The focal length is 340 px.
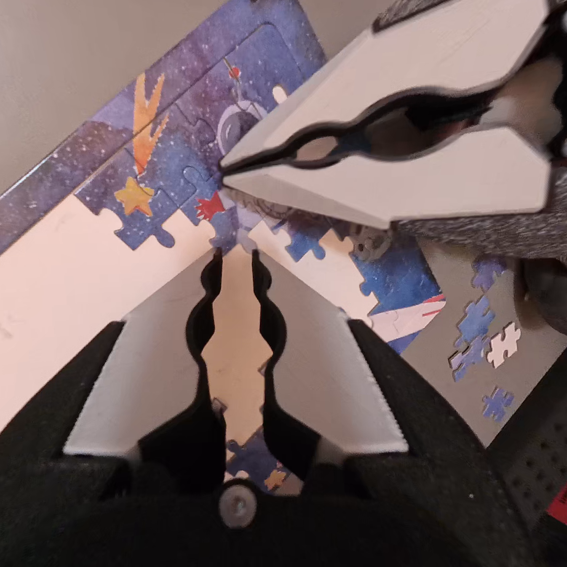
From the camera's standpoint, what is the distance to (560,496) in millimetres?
369

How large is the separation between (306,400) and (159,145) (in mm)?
117

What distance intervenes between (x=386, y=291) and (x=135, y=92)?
0.173 meters

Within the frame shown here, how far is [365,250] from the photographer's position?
8.05 inches

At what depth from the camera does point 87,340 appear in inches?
5.47

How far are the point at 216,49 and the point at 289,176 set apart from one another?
0.222ft

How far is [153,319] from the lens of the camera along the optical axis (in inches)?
3.57

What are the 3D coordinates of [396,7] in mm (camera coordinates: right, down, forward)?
(31, -79, 103)

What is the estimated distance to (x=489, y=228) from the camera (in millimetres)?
113

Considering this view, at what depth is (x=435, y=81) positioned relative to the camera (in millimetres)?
106

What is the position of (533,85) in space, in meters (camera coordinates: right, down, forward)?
(0.077, -0.062, 0.118)

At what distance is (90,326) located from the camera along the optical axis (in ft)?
0.453

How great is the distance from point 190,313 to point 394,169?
0.256 ft

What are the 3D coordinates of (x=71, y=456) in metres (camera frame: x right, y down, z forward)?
(-0.039, 0.032, 0.058)

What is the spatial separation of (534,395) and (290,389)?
0.365m

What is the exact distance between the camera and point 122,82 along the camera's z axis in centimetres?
12.3

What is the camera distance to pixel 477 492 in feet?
0.202
